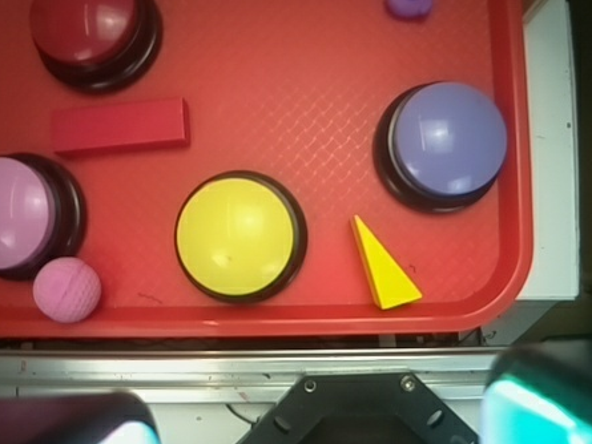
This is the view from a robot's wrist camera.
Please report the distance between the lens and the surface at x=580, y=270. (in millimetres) 304
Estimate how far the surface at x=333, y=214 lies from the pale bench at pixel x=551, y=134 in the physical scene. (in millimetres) 176
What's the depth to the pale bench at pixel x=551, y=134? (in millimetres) 315
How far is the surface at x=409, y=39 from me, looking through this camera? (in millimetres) 319
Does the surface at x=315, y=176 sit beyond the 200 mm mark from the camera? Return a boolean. True
